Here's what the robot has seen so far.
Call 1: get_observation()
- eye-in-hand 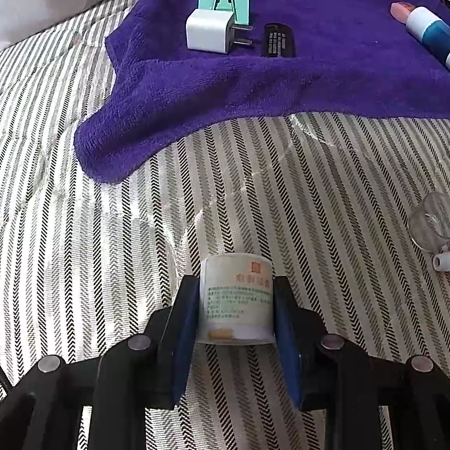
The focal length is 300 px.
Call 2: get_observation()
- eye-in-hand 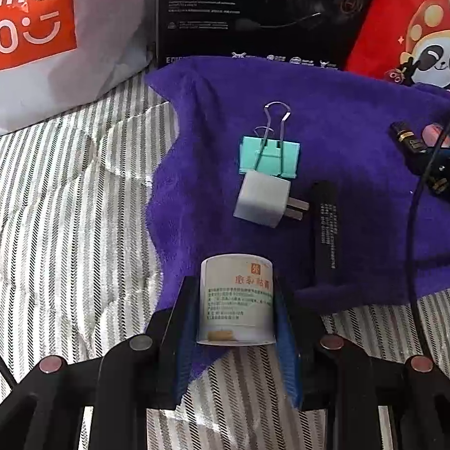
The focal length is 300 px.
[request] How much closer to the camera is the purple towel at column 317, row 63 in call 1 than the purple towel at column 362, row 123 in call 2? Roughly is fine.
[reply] 13 centimeters
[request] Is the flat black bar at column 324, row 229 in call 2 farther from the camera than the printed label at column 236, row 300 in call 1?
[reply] Yes
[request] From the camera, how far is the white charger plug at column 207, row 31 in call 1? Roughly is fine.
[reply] 18 centimeters
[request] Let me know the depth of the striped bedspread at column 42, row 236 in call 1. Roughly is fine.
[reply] 13 centimeters
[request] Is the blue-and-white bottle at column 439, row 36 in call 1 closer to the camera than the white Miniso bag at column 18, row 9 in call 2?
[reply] No
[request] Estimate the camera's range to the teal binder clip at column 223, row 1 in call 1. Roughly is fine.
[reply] 20 centimeters
